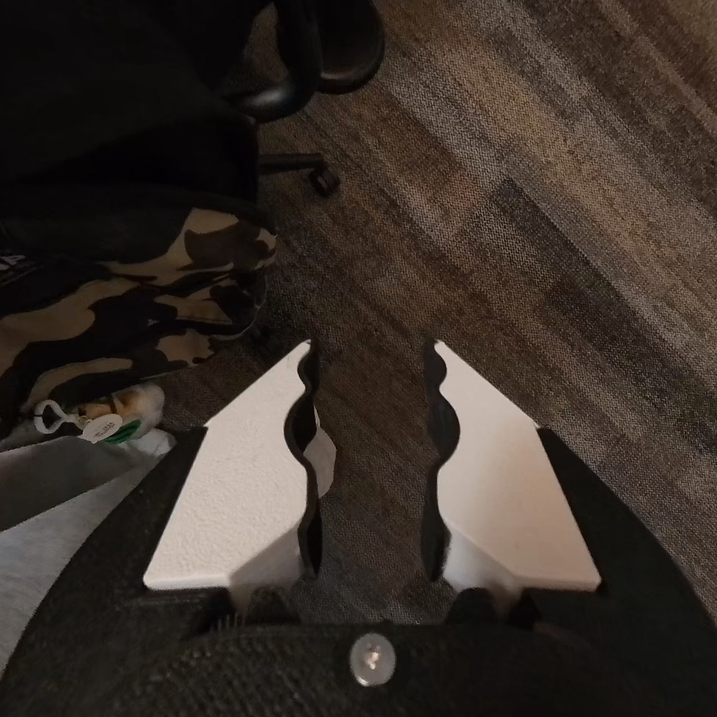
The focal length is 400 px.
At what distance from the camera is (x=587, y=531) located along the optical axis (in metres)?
0.066

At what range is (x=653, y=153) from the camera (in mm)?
1020

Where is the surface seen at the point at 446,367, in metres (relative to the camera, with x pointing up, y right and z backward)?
(-0.003, 0.026, -0.114)

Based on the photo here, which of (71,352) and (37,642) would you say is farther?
(71,352)

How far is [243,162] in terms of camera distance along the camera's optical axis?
0.825 ft

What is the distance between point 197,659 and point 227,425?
0.167 ft

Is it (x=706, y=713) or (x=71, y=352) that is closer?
(x=706, y=713)

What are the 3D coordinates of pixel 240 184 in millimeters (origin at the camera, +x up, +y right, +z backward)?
(110, -74, -267)

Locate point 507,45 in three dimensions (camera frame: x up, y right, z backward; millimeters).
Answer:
(749, 365, -1000)

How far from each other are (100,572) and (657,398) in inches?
49.45

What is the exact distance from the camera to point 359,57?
37.24 inches

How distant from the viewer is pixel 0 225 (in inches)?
5.21

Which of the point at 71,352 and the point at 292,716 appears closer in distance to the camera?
the point at 292,716

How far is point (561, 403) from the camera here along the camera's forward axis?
993 mm

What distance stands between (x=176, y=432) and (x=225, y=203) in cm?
83.9

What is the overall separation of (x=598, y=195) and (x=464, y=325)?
47.7 centimetres

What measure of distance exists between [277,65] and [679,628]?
1.170 metres

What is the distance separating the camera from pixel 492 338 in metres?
0.984

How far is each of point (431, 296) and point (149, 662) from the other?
3.173 ft

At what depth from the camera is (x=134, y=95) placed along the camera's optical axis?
13.8 centimetres

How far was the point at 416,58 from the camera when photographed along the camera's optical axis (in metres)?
0.985
